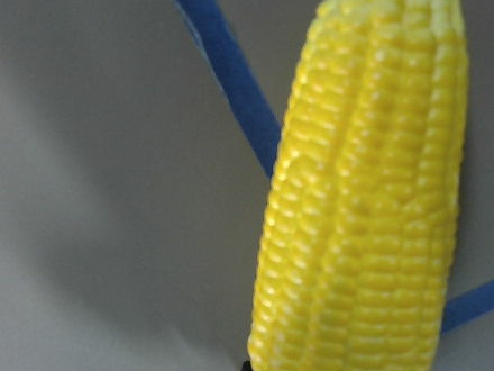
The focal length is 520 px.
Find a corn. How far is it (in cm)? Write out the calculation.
Position in the image: (358, 240)
Opposite edges: (272, 187), (456, 214)
Size in pixels = √((456 - 272)² + (214 - 187)²) = 186 px
True size ≈ 4.6 cm
Distance = focal length × true size / size in pixels = 520 × 4.6 / 186 = 12.9 cm
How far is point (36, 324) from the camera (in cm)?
18.2
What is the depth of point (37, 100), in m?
0.162
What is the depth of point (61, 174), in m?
0.168
